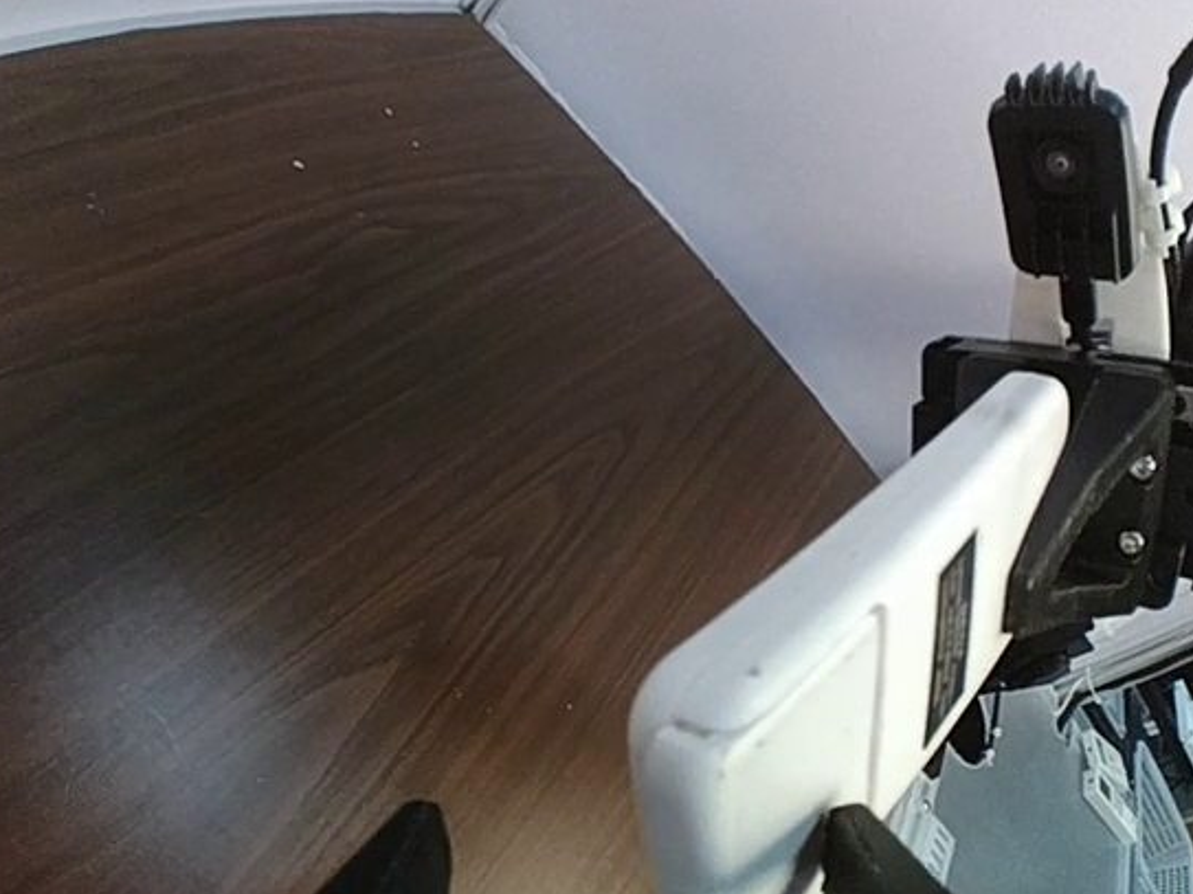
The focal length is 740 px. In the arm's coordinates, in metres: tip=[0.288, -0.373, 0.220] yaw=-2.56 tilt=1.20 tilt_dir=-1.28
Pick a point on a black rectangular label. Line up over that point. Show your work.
Black rectangular label: pixel (956, 578)
Where the gripper would land: (635, 842)
Gap right in the image ≈ 0.034 m
Gap up in the image ≈ 0.035 m
Image right, in the arm's axes = (cos(yaw), sin(yaw)) = (cos(-2.56), sin(-2.56)) = (-0.836, -0.549)
Image up, in the arm's axes = (-sin(yaw), cos(yaw)) = (0.549, -0.836)
Move = gap right × image right + gap up × image up = 0.034 × (-0.836, -0.549) + 0.035 × (0.549, -0.836) = (-0.009, -0.048) m
Target = tip + move = (0.288, -0.373) + (-0.009, -0.048) = (0.279, -0.421) m
Distance to move = √((-0.009)² + (-0.048)²) = 0.049 m
Already lined up (within 0.02 m)? 0.049 ≥ 0.02, so no
